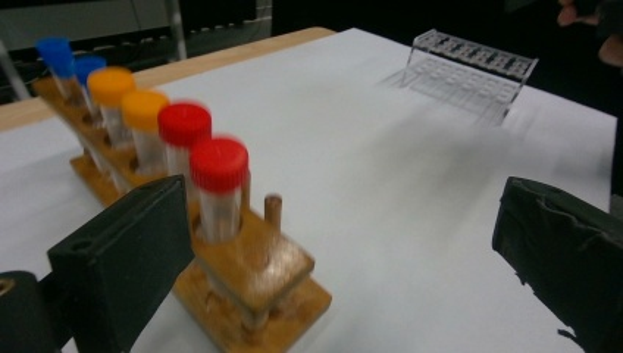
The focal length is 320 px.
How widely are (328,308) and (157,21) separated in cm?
187.6

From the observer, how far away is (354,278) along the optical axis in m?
0.231

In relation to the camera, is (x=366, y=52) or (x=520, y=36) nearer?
(x=366, y=52)

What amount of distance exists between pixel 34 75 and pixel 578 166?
82.26 inches

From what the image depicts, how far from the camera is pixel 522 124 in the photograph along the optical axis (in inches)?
17.45

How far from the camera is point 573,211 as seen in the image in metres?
0.065

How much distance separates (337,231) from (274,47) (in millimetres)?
476

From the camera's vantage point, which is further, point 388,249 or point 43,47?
point 388,249

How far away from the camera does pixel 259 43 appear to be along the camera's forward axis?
2.079ft

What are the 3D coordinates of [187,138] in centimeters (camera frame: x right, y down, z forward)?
(-5.0, -1.6, 12.9)

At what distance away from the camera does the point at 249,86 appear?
44.4cm

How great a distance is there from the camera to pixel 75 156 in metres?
0.296

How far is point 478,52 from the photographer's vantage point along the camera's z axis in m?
0.445

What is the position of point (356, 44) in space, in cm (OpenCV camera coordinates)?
(8.8, -26.1, 62.6)

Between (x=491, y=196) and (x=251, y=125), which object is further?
(x=251, y=125)

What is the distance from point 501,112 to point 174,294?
46.0 cm

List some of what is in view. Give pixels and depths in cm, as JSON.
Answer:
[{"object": "rack", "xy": [257, 271], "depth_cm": 13.2}]

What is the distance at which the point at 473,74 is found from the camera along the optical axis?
0.514 metres
